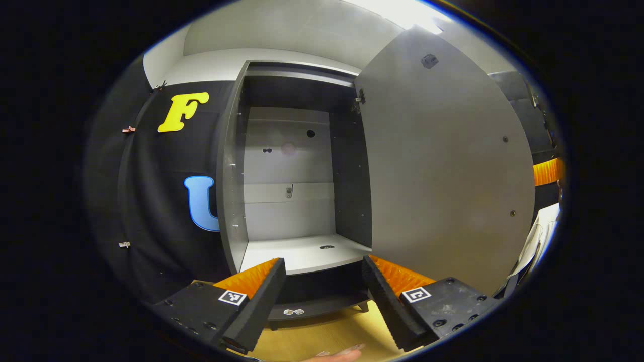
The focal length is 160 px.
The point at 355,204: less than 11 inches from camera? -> no
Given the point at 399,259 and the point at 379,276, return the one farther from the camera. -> Of the pair the point at 399,259 and the point at 379,276, the one farther out is the point at 399,259.
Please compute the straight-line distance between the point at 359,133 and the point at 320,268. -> The distance separating the point at 359,133 and the point at 320,268 is roughly 16.7 inches.
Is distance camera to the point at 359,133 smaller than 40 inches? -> yes
